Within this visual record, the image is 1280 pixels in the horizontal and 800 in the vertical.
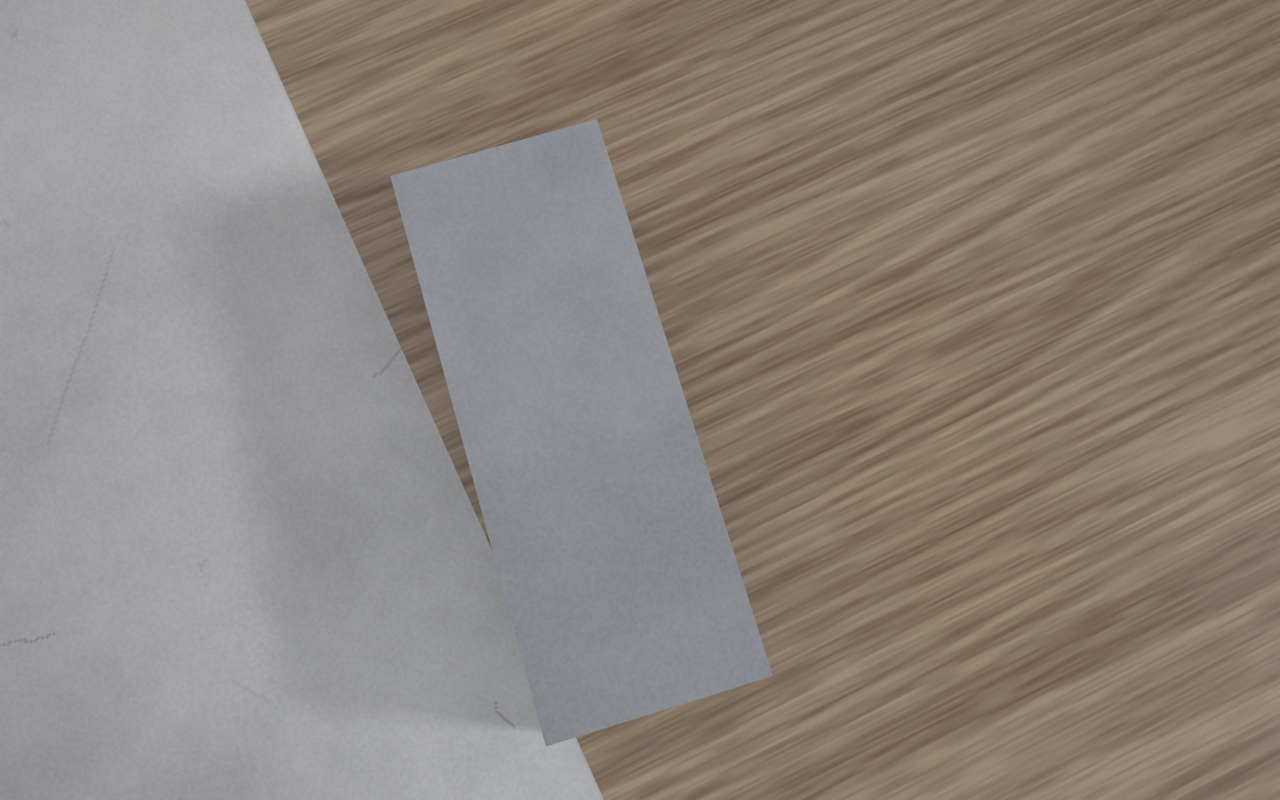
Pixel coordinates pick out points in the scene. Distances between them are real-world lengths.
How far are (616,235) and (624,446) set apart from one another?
0.04 meters

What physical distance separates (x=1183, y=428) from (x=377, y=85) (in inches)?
7.23

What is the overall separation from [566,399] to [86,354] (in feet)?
0.36

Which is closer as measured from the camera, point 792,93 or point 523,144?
point 523,144

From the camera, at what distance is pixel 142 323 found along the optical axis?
0.24m

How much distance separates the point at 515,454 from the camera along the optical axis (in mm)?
199

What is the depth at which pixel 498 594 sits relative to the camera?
0.758ft

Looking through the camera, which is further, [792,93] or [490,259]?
[792,93]

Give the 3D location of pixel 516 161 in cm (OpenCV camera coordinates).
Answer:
(-2.2, -4.3, 21.1)

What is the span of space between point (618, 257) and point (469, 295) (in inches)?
1.06

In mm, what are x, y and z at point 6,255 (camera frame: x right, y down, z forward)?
(-133, -30, 246)

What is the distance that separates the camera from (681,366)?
24.1 cm

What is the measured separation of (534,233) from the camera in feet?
0.68

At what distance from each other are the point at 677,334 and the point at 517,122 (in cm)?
5.8

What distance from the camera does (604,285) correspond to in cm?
20.6

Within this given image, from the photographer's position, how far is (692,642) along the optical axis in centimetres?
19.3

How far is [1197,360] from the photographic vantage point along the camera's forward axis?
24.2cm

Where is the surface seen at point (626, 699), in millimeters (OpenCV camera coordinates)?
(-2, 49, 191)

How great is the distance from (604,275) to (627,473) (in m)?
0.04

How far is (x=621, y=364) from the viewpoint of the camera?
20.3cm
